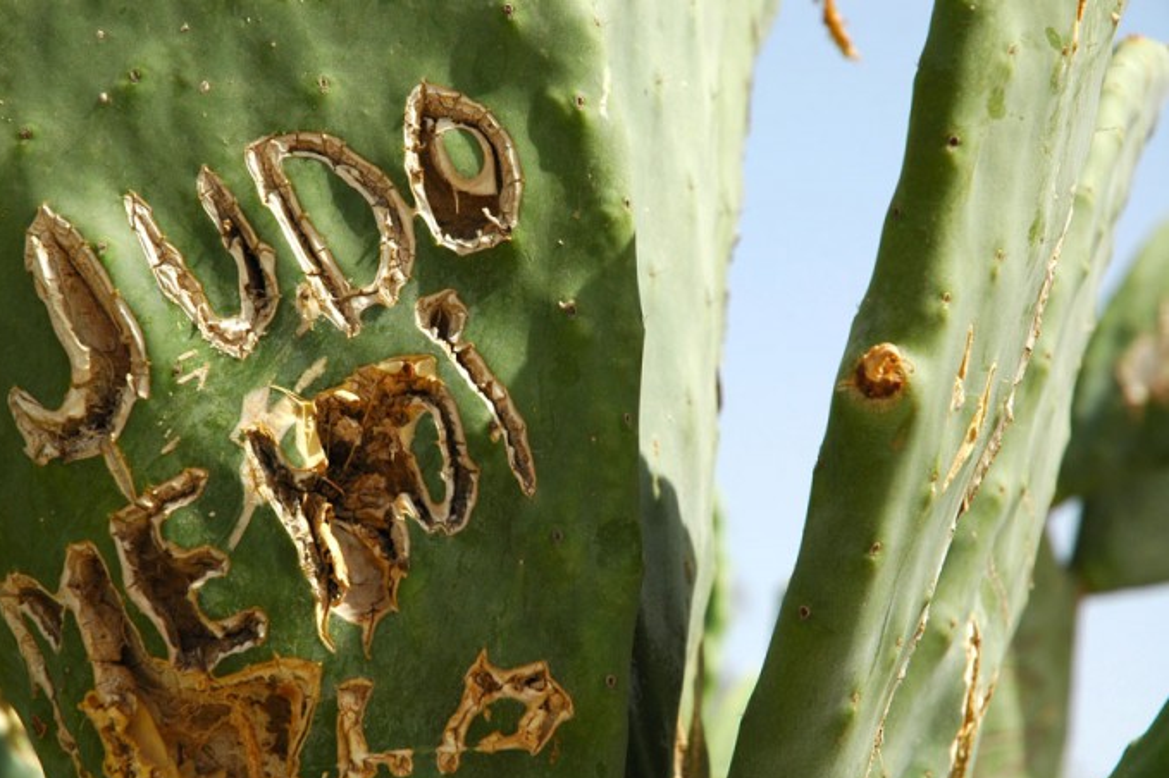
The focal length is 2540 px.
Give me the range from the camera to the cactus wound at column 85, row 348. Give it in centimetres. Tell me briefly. Maybe 70.2 centimeters.
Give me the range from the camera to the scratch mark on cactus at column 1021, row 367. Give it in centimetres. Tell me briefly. Maybe 76.7 centimeters.
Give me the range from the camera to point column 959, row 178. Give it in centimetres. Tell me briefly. Maybe 67.4 centimeters.
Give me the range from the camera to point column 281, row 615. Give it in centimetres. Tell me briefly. Maybe 69.9 centimeters.
